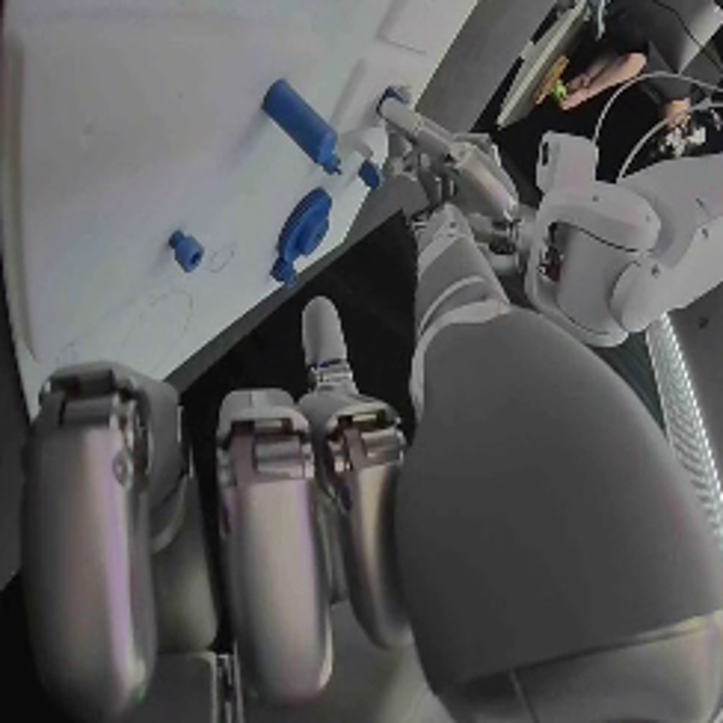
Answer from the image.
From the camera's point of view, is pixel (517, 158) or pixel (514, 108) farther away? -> pixel (517, 158)
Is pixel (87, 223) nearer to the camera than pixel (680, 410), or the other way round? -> pixel (87, 223)
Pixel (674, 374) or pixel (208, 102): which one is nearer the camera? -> pixel (208, 102)
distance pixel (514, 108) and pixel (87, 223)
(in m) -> roughly 1.90m
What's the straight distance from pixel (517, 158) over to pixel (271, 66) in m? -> roughly 2.89m
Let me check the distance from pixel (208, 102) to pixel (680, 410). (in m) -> roughly 2.44m
